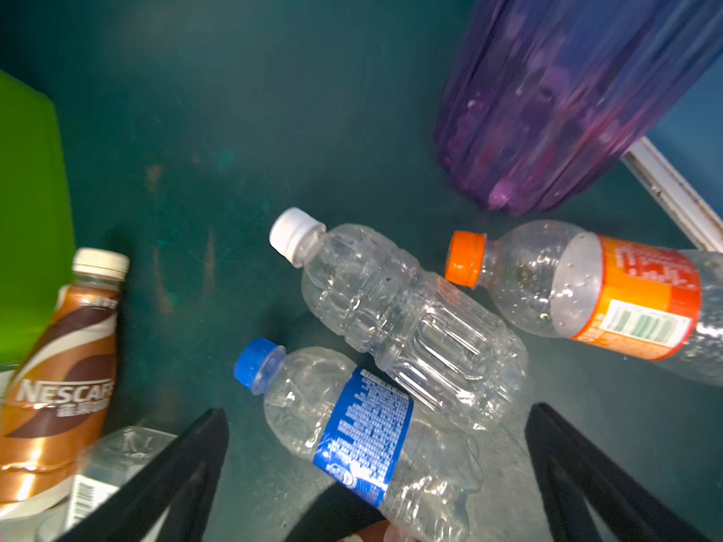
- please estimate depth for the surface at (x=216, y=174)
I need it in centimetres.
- 25.6 centimetres
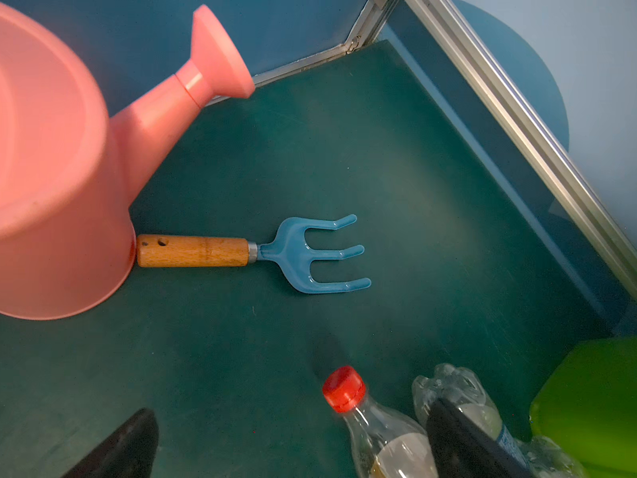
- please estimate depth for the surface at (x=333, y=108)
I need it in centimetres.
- 35.0 centimetres
